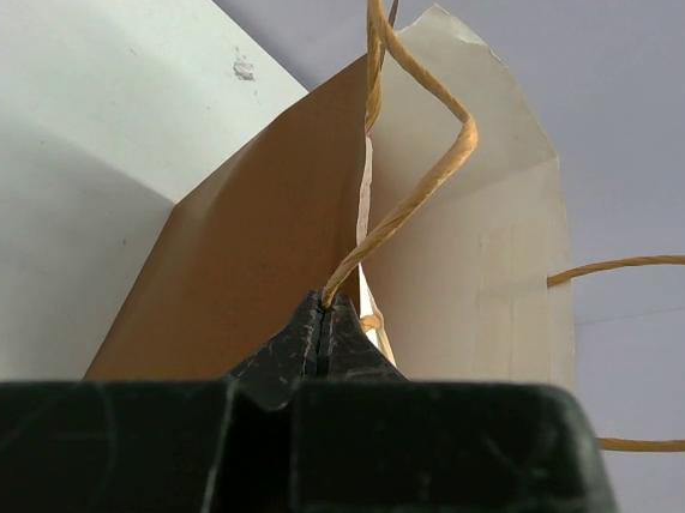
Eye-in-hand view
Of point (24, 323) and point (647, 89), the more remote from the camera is point (647, 89).
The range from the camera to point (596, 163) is 24.2 inches.
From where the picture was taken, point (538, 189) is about 9.6 inches away.
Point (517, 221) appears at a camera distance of 9.6 inches.
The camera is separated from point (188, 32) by 17.7 inches.
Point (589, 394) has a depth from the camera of 36.4 inches.
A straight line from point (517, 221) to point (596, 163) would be 18.1 inches long.
